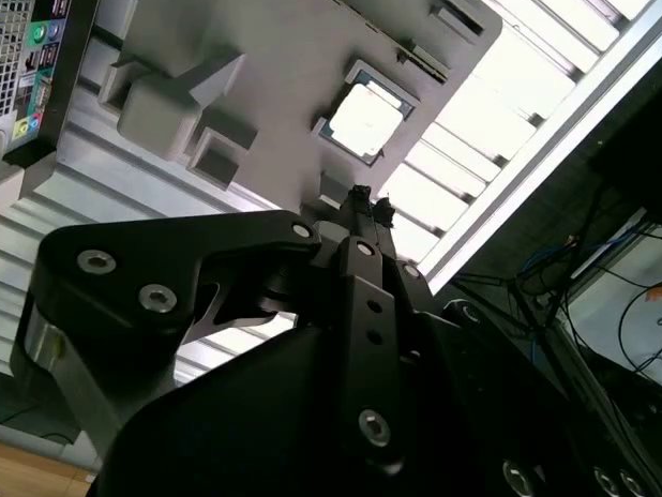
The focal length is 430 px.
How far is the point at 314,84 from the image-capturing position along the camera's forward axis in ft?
1.02

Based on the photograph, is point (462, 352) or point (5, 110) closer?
point (462, 352)

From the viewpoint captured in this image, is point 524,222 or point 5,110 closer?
point 5,110

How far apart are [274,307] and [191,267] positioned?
34 millimetres

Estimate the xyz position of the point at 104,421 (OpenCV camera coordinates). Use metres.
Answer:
(-0.035, 0.027, 0.065)

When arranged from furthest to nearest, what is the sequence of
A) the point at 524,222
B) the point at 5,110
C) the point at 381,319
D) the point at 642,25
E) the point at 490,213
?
the point at 524,222
the point at 490,213
the point at 642,25
the point at 5,110
the point at 381,319

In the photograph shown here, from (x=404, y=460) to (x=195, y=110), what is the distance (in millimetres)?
174

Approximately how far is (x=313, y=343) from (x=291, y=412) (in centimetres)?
1.9

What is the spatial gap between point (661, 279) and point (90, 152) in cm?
151.0

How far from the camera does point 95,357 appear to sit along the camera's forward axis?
0.228 ft

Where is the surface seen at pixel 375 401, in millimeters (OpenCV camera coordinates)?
(7, 25, 69)

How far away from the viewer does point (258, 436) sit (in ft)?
0.20

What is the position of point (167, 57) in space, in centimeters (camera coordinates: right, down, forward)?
(-11.7, -13.7, 30.1)

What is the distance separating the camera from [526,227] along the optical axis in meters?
1.32

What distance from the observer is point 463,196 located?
36.7 centimetres

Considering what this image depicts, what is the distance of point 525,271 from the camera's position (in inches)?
51.08

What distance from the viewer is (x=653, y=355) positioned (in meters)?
1.44

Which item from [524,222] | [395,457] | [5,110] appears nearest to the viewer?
[395,457]

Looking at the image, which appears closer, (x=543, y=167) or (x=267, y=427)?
(x=267, y=427)

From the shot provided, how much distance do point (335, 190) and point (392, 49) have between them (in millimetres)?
109

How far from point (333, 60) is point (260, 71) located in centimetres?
5.3

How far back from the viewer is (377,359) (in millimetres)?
78

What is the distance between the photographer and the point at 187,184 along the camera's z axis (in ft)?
1.19
